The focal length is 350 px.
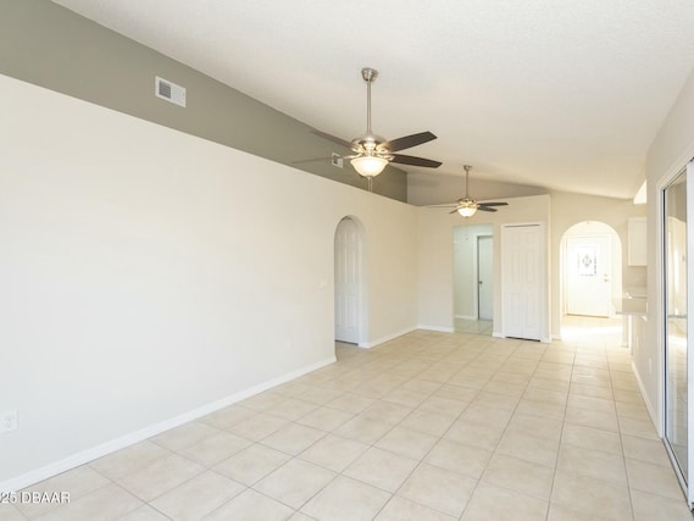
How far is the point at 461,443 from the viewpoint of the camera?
9.58ft

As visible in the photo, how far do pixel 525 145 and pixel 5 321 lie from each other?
497 centimetres

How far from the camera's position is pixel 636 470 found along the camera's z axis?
8.15 feet

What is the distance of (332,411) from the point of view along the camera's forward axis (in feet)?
11.8

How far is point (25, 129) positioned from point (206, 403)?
2.75 metres

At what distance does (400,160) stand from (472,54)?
3.79ft

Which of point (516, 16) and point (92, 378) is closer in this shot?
point (516, 16)

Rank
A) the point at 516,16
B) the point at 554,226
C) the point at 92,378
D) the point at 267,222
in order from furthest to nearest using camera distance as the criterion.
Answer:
the point at 554,226 > the point at 267,222 > the point at 92,378 > the point at 516,16

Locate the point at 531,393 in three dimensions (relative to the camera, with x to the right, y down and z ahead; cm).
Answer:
(218, 157, 400)

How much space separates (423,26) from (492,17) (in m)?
0.43

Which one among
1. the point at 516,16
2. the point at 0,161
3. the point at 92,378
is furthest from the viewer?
the point at 92,378

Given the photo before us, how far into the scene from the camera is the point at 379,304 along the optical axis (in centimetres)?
644

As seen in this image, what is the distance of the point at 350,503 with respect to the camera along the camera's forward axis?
7.30 ft

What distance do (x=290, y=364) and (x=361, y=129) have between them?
3.33 metres

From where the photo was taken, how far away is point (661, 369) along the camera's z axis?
2876mm

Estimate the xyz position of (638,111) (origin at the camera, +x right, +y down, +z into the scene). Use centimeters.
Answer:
(234, -119, 268)

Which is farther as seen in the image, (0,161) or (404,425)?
(404,425)

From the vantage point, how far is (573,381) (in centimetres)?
438

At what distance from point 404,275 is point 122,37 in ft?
18.4

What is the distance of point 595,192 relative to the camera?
603 centimetres

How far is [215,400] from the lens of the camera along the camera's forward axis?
12.2ft

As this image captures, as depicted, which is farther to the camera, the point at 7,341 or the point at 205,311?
the point at 205,311

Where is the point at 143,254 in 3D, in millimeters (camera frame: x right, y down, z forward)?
(-1787, -53, 3150)
